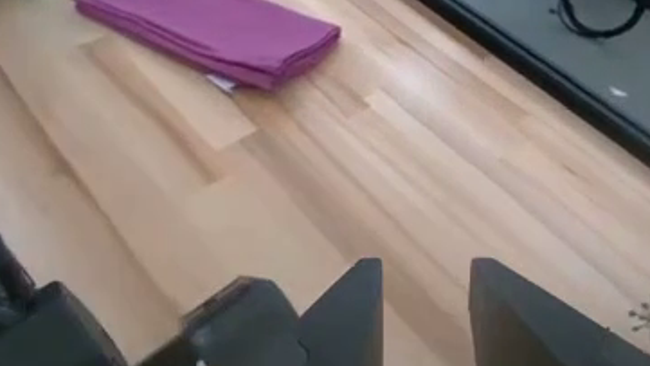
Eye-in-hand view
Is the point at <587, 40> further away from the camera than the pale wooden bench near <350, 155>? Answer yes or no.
Yes.
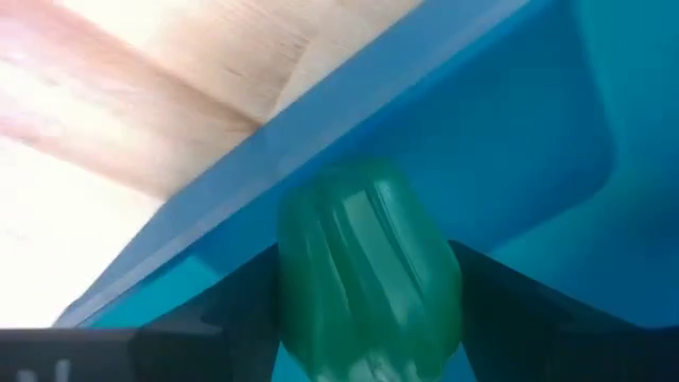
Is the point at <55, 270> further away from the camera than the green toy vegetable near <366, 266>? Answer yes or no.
Yes.
